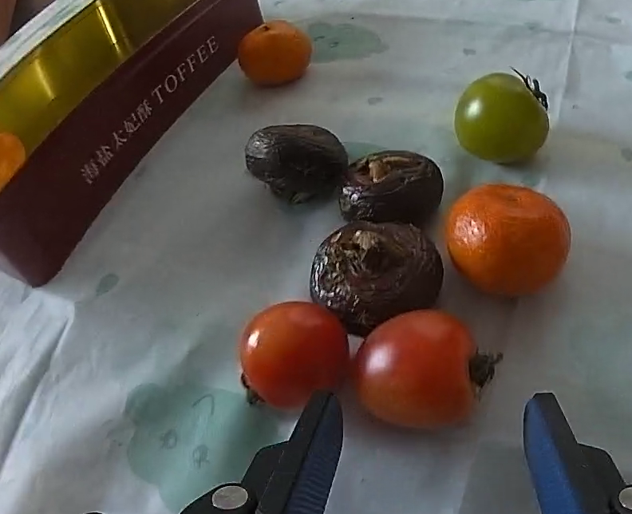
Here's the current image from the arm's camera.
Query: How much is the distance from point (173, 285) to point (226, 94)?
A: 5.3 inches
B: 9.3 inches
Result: A: 5.3 inches
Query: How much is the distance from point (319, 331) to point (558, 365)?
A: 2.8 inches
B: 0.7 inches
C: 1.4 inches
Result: A: 2.8 inches
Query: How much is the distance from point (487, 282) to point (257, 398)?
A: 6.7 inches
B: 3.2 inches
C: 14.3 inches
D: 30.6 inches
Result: B: 3.2 inches
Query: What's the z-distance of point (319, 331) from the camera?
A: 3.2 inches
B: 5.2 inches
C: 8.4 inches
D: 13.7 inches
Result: B: 5.2 inches
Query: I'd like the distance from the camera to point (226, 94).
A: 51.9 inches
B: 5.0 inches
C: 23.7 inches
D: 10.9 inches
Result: D: 10.9 inches
